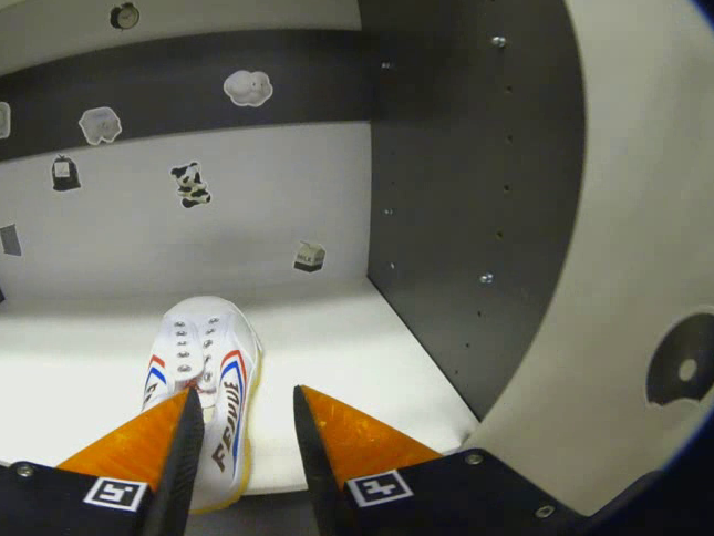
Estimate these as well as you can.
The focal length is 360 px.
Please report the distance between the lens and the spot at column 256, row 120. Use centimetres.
about 30.1cm
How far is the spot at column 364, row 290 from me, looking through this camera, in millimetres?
about 401mm
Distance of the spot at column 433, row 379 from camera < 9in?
no
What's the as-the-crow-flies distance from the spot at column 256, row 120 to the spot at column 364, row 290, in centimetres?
about 23.7cm
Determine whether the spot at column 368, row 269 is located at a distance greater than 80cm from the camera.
no
